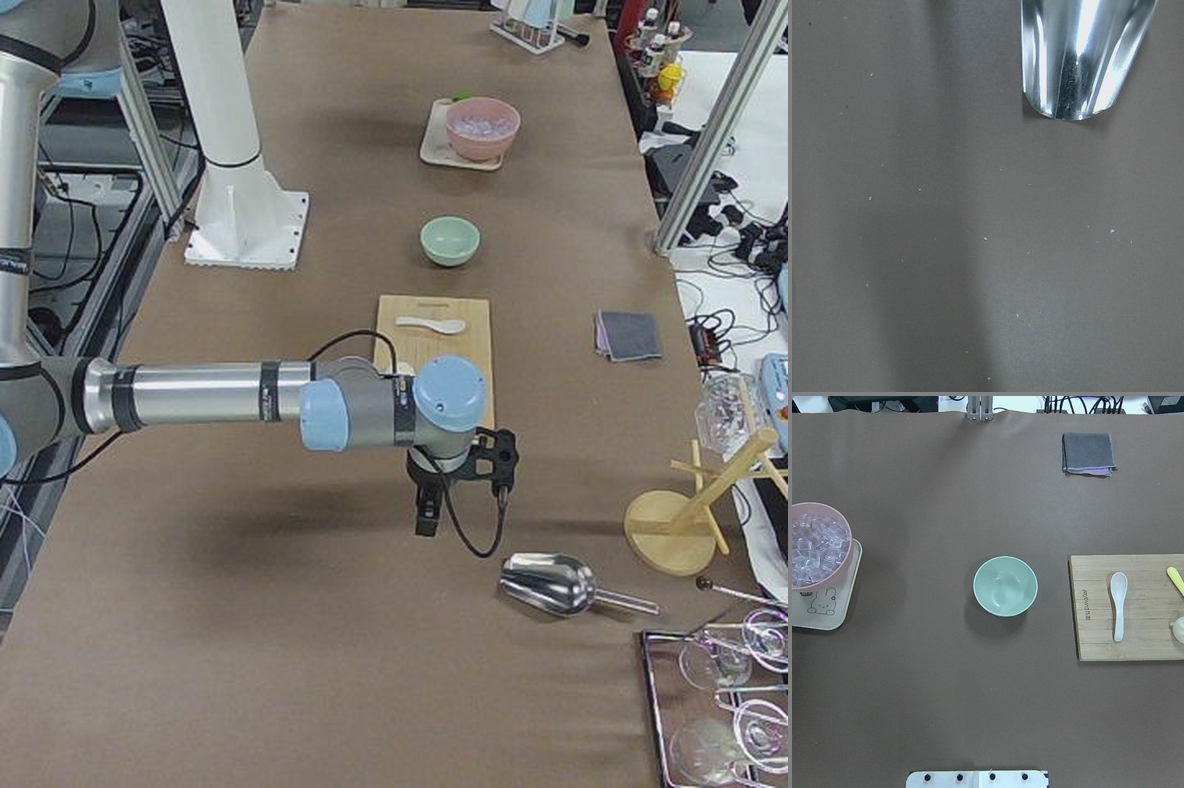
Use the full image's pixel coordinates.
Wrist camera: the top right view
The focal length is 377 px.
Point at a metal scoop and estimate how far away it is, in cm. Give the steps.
Position in the image: (1083, 57)
Endpoints: (1022, 60), (1133, 60)
Span in the image = 1133 - 1022 = 111 px
Actual span ≈ 8.1 cm
Distance from the camera = focal length × actual span / span in the image = 377 × 8.1 / 111 = 27.5 cm
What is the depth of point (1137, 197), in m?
0.304
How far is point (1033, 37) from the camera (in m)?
0.281
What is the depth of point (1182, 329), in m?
0.307
